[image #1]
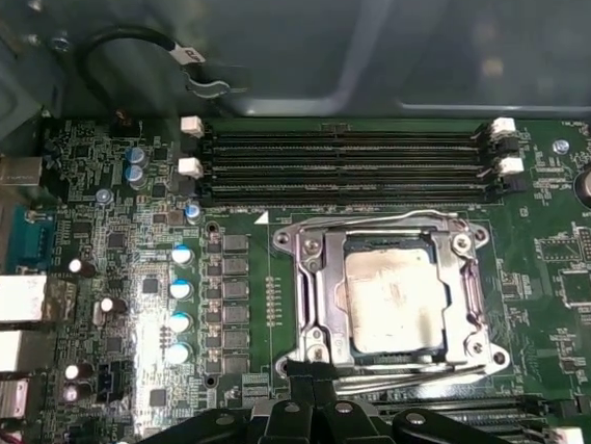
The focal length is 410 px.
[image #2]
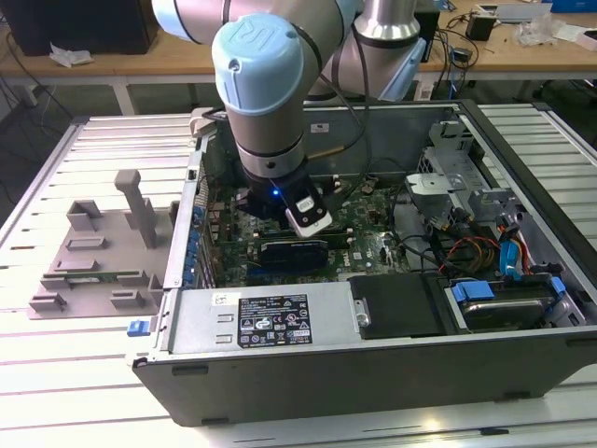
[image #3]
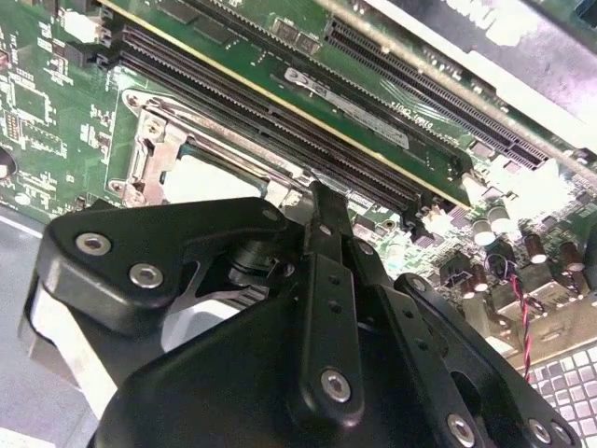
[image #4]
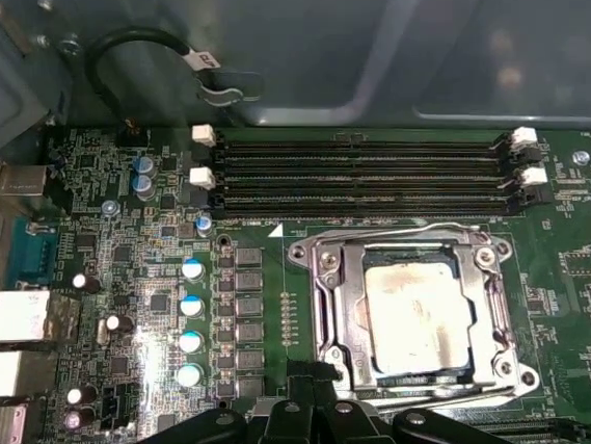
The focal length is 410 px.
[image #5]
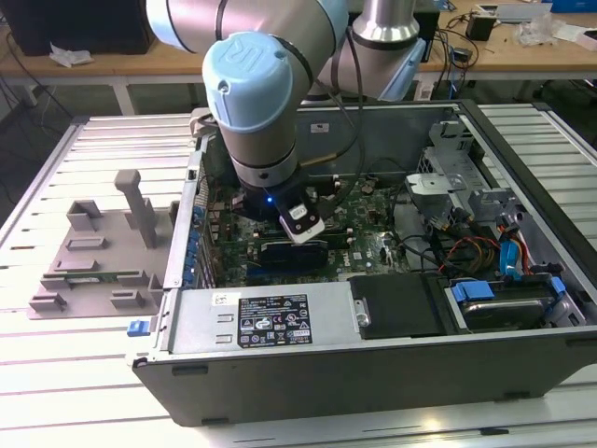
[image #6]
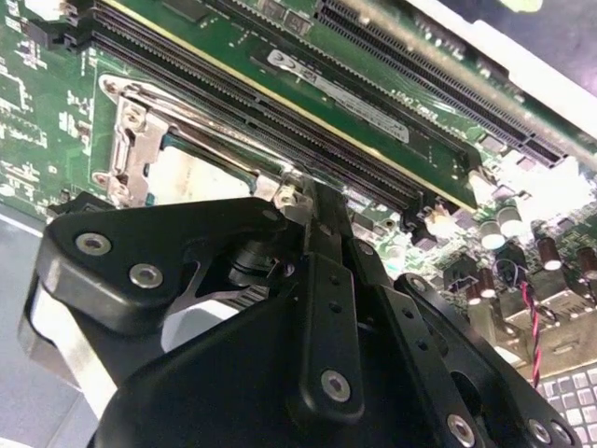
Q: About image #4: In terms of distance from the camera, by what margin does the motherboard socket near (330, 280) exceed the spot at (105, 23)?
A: ~0.038 metres
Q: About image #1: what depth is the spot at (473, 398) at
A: ~0.179 metres
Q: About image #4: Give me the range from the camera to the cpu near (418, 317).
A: ~0.171 metres
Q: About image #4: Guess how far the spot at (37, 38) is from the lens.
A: ~0.131 metres
